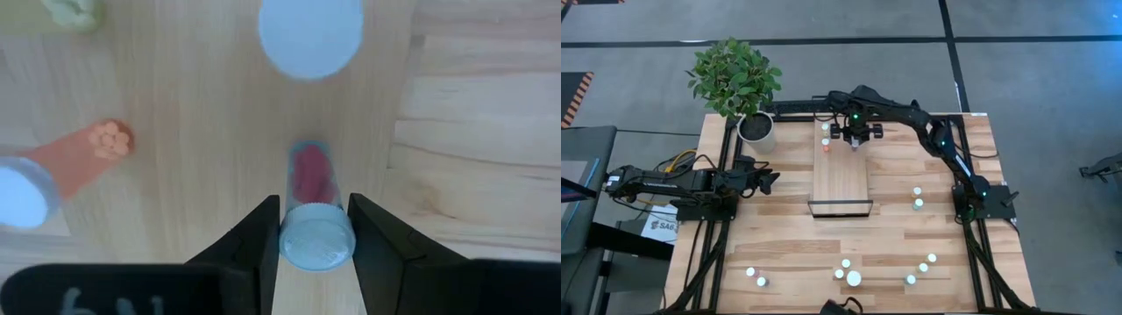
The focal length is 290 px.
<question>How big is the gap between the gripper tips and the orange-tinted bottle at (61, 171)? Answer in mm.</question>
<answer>102</answer>
